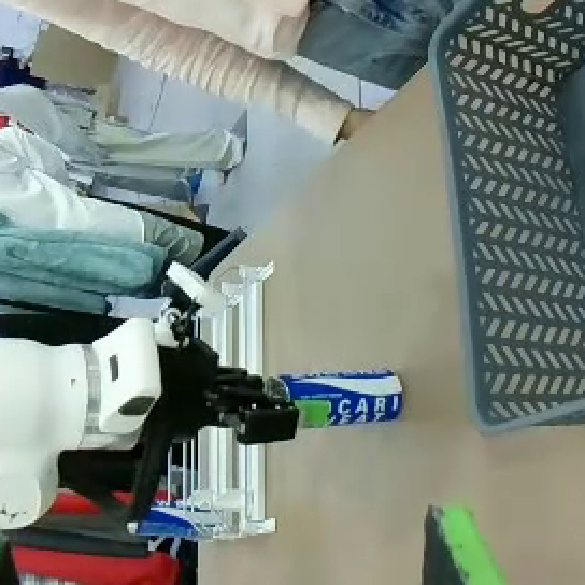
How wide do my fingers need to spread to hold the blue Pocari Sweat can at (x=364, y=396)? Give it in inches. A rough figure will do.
2 in
